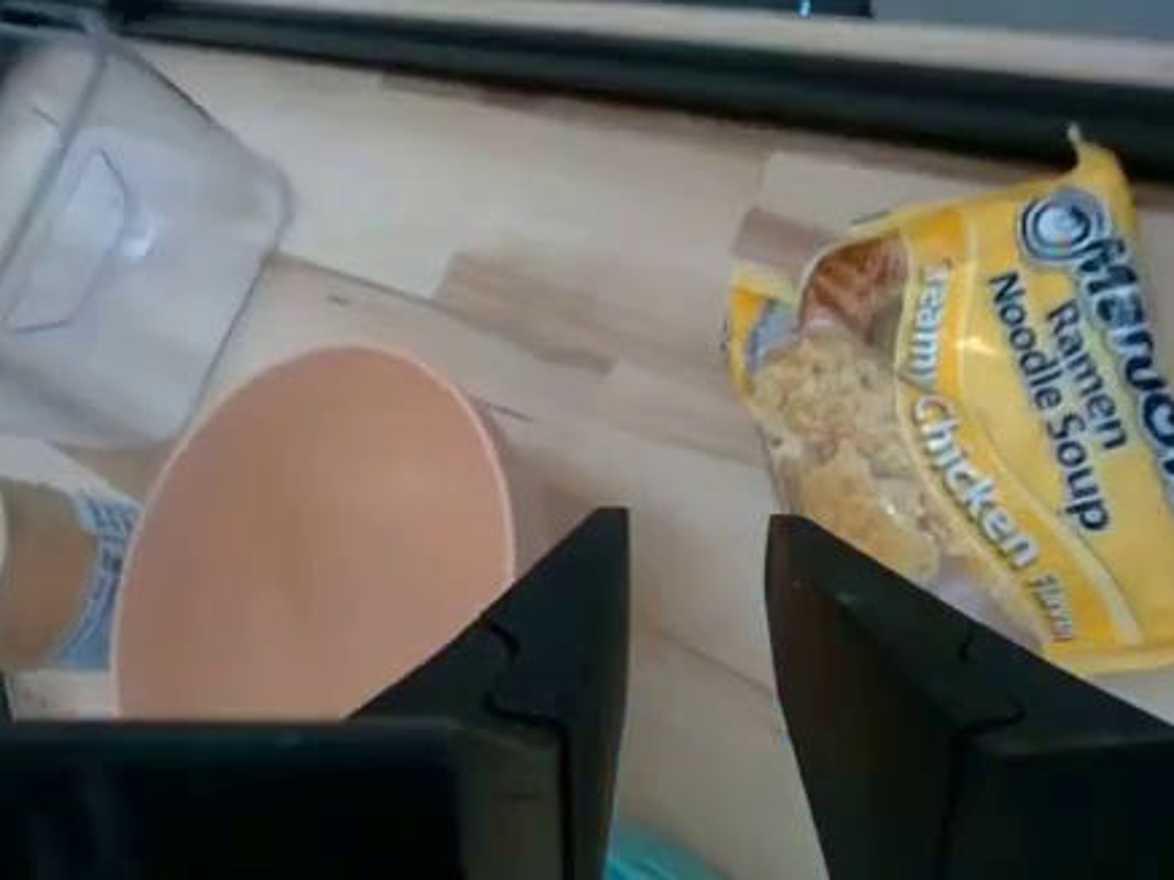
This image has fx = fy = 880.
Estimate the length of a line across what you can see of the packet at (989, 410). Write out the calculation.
True size: about 13.1 cm
Edges: (892, 212), (1117, 668)
Size in pixels = sqrt((1117 - 892)^2 + (668 - 212)^2) = 508 px
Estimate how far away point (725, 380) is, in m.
0.289
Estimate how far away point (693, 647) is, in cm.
26.9
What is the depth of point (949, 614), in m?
0.075
